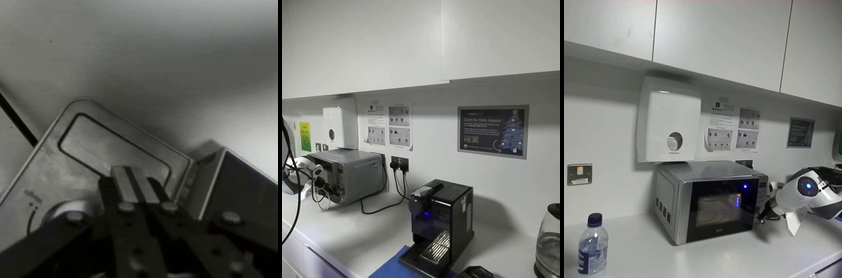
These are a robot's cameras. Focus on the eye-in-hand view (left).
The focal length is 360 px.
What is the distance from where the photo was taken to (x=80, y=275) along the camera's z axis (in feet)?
0.374

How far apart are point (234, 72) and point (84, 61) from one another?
79 mm

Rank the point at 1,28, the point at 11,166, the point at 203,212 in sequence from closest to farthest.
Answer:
1. the point at 203,212
2. the point at 1,28
3. the point at 11,166

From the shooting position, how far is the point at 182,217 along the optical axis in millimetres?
131

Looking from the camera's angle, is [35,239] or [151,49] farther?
[151,49]

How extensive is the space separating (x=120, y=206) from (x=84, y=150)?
0.066m

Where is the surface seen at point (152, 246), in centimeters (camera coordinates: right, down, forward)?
(0.3, 2.9, 10.0)

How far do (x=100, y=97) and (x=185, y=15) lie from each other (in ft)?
0.264

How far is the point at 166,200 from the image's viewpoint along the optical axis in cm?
14.5

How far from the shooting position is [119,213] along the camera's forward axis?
125 millimetres

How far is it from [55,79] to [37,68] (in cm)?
1.4

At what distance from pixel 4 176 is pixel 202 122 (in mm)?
271

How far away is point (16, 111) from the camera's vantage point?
10.89 inches

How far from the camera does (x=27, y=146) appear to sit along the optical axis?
31.7 centimetres

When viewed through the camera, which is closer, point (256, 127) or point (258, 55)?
point (258, 55)

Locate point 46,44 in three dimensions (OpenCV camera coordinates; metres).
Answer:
(-0.054, -0.056, 0.206)

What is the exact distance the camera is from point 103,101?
8.99 inches

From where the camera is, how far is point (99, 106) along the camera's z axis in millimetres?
204

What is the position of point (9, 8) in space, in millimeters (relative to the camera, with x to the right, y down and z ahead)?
(-72, -74, 194)

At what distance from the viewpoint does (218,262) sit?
0.099 meters

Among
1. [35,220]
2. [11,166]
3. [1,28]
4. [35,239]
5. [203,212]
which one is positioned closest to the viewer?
[35,239]

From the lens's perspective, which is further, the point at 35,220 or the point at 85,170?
the point at 85,170

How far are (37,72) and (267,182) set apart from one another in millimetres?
148
